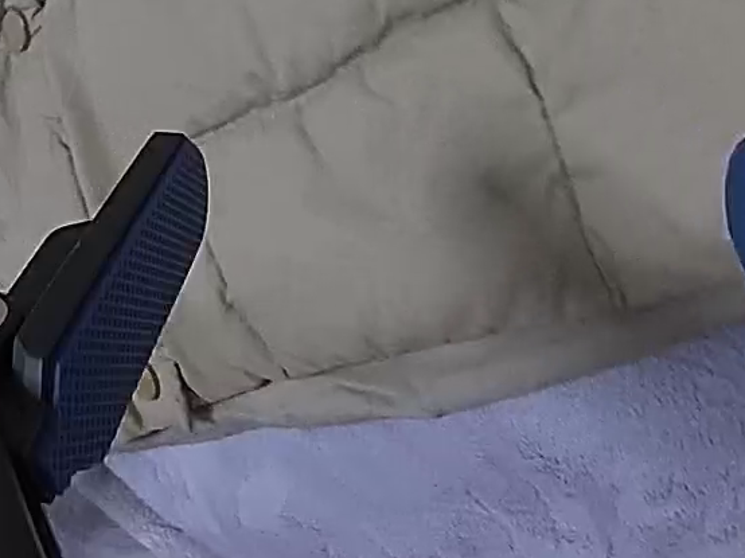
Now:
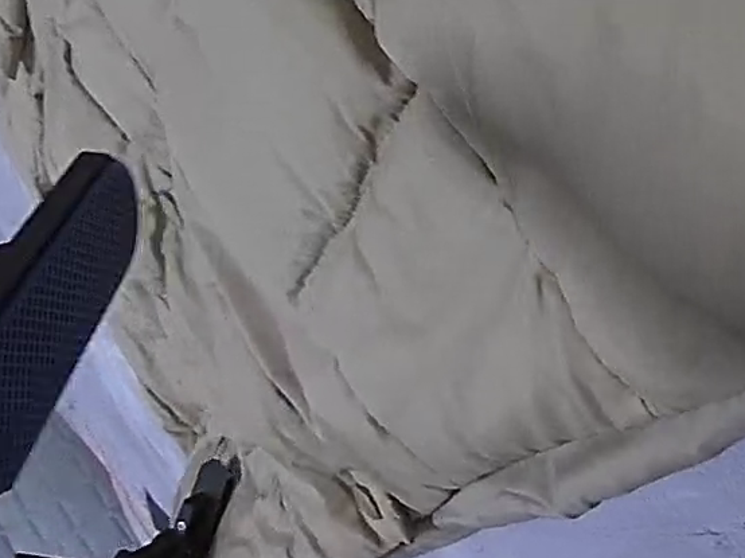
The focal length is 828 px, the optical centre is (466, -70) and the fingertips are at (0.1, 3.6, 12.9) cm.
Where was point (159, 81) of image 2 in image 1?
out of view
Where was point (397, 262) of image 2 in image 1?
[367, 145]
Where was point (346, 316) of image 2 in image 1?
[247, 184]
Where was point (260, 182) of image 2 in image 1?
[203, 35]
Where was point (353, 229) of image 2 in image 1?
[302, 103]
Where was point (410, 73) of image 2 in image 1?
out of view
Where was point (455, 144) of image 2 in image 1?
[504, 51]
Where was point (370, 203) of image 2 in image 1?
[352, 84]
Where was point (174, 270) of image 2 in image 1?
out of view
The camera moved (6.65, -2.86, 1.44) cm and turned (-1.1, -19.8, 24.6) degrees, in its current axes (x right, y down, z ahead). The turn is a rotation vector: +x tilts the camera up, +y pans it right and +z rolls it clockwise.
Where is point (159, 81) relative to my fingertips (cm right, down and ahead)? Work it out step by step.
In image 1: out of view, so can't triangulate
Depth ≈ 19.9 cm
Right of the camera ≈ -7.9 cm
Down from the camera ≈ 3.8 cm
From the fingertips = (right, down, depth) - fingertips = (-7.9, 3.8, 19.9) - (0.1, 3.6, 12.9) = (-8.0, 0.2, 7.0) cm
If I closed now, would that point be between the fingertips? no
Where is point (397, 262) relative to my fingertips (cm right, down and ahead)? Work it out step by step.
In image 1: (367, 145)
Lens distortion: significant, but it mostly cancels in the depth
Corrected for the turn = (367, 145) rotated by (1.1, 19.8, -24.6) degrees = (748, 96)
Shift in x = 748 - 397 = 351 px
Pixels from centre = 748 - 466 = 282 px
Depth = (focal length × move right - pixels from centre × move ahead) / shift = (828 × 6.65 - 282 × 1.44) / 351 = (5506.2 - 406.08) / 351 = 5100.12 / 351 = 14.5 cm
Right of the camera ≈ -1.3 cm
Down from the camera ≈ 6.2 cm
From the fingertips = (right, down, depth) - fingertips = (-1.3, 6.2, 14.5) - (0.1, 3.6, 12.9) = (-1.4, 2.6, 1.6) cm
If I closed now, would that point be between the fingertips? no
